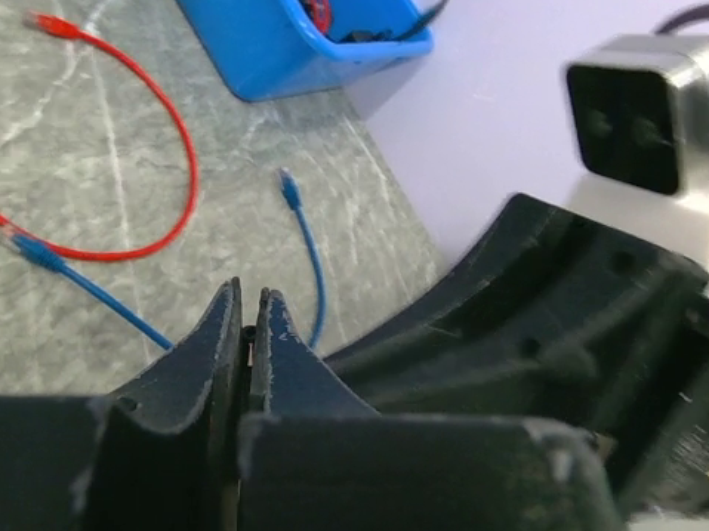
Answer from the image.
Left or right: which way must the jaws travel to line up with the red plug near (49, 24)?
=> Left
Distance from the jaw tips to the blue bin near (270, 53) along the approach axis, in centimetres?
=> About 39.5 cm
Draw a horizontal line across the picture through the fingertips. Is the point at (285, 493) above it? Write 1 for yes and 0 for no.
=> 0
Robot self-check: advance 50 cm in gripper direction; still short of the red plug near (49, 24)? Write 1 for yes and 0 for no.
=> 0
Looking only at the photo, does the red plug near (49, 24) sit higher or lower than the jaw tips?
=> Higher
